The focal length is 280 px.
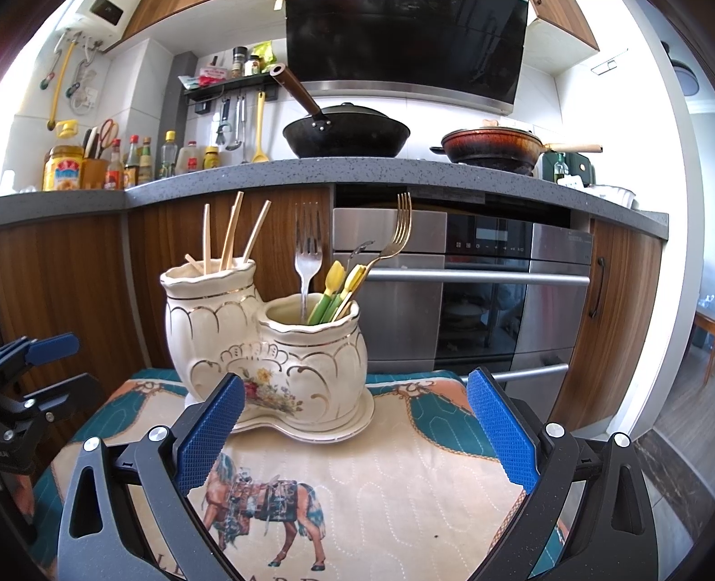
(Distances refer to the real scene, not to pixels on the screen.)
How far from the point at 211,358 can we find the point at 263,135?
3.360ft

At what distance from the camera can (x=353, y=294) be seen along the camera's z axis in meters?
0.23

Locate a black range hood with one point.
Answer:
(402, 43)

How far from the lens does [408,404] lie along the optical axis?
270 mm

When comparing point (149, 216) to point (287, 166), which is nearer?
point (287, 166)

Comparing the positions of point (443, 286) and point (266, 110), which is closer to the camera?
point (443, 286)

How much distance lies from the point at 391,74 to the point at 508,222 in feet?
2.50

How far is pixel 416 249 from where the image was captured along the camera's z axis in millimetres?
477

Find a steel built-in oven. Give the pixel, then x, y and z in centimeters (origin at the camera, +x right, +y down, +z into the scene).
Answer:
[493,287], at (26.3, -0.7, 49.4)

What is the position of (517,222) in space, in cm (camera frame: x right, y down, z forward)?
(31.1, -13.3, 46.6)

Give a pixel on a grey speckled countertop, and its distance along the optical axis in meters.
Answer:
(357, 176), 0.419 meters

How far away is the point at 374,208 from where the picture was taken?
46.6 centimetres

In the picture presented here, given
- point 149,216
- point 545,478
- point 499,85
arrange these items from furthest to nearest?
point 499,85
point 149,216
point 545,478

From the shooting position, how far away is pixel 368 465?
0.19 meters

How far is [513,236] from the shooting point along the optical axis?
0.47m

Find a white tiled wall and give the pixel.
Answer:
(145,88)

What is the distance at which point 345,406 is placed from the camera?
20.6cm

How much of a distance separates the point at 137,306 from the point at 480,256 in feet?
2.46

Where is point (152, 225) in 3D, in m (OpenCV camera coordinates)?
(-0.428, -0.137, 0.455)

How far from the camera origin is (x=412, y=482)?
0.566ft

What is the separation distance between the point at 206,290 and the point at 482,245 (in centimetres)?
46.1
